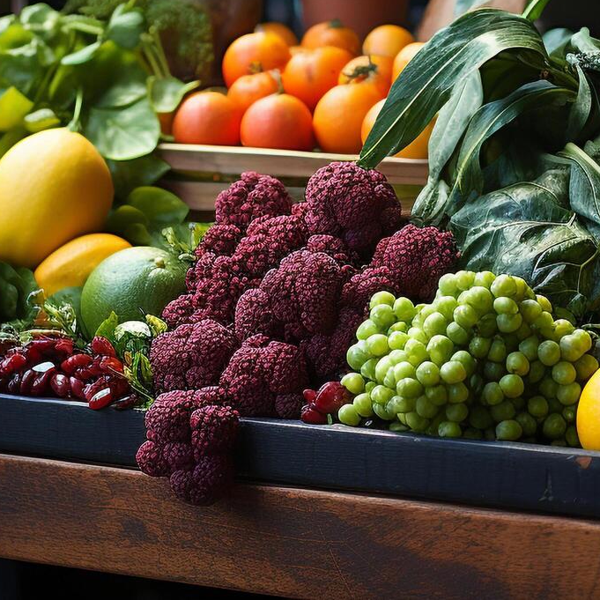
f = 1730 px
For the green grape bunch at pixel 469,365 versus the lemon at pixel 45,196, the deeper object is the lemon.
